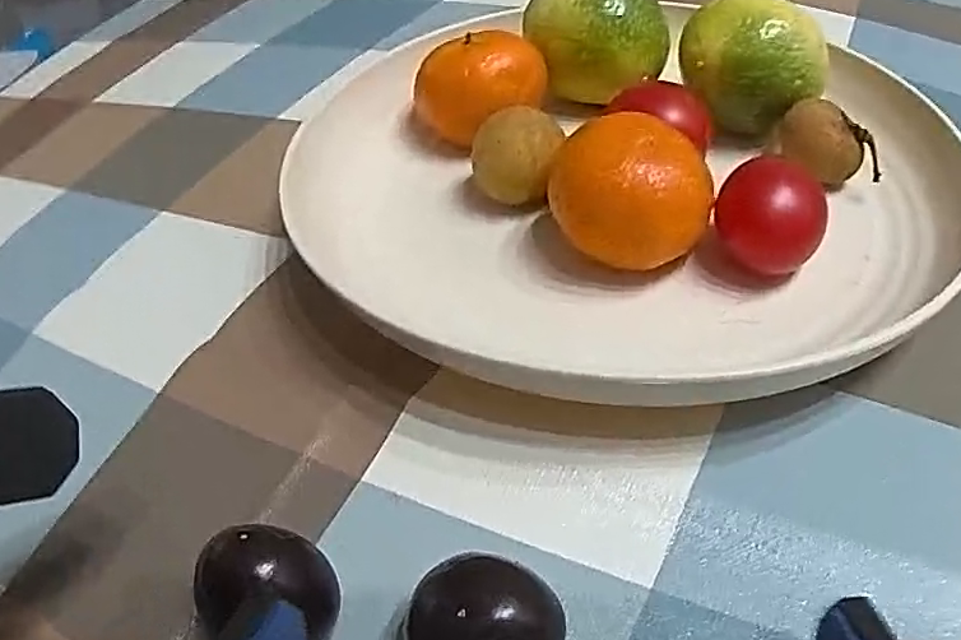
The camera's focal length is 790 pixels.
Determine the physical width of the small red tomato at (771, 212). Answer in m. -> 0.028 meters
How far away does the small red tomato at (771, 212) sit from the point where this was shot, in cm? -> 18.2 centimeters
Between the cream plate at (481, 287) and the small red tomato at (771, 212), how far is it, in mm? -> 76 millimeters
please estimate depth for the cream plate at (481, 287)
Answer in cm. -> 19.9 centimeters
